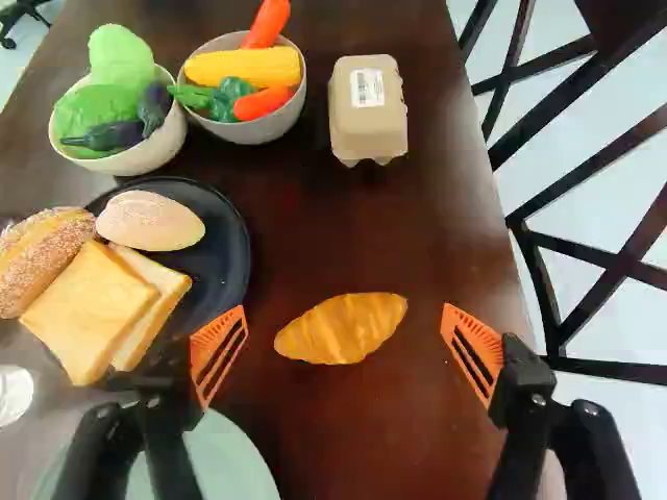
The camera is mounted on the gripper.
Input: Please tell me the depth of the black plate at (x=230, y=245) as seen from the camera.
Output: Estimated at 29.6 centimeters.
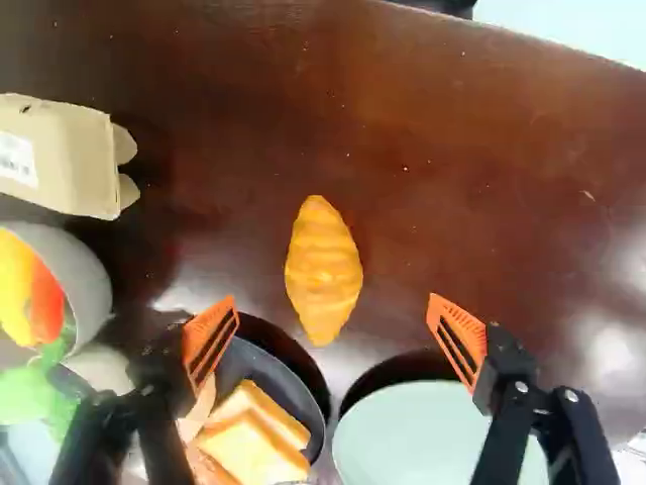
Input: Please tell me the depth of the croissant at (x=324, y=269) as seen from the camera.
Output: Estimated at 18.7 centimeters.
